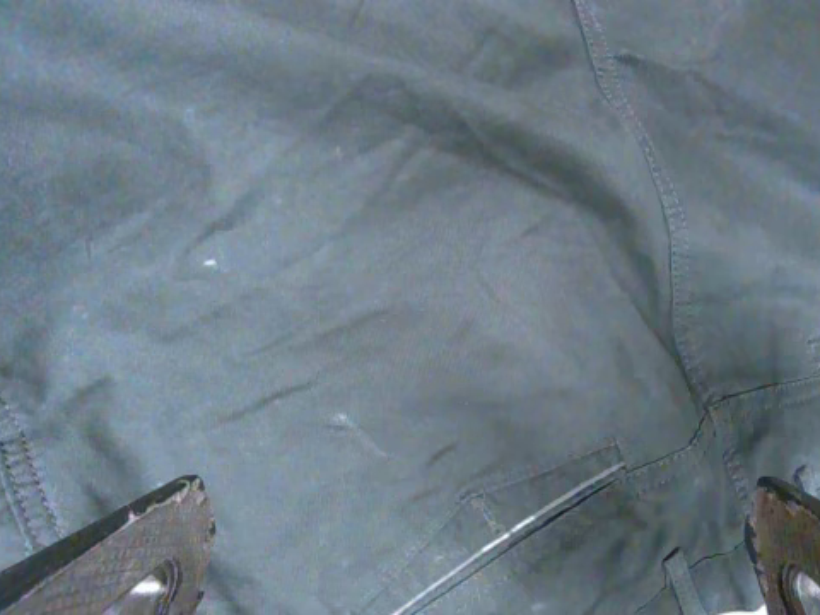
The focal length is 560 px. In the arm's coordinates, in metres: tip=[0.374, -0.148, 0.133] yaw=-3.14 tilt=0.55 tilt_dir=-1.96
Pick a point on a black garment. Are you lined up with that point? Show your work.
Black garment: pixel (436, 265)
Where the gripper would land: (405, 403)
Error right in the image ≈ 0.012 m
Error up in the image ≈ 0.060 m
Image right, in the arm's axes = (cos(yaw), sin(yaw)) = (cos(-3.14), sin(-3.14)) = (-1.000, -0.002)
Image up, in the arm's axes = (-sin(yaw), cos(yaw)) = (0.002, -1.000)
Move = error right × image right + error up × image up = 0.012 × (-1.000, -0.002) + 0.060 × (0.002, -1.000) = (-0.012, -0.060) m
Target = tip + move = (0.374, -0.148) + (-0.012, -0.060) = (0.362, -0.208) m
Length of the move = √((-0.012)² + (-0.060)²) = 0.061 m
Lined up (within 0.02 m)? 0.061 ≥ 0.02, so no
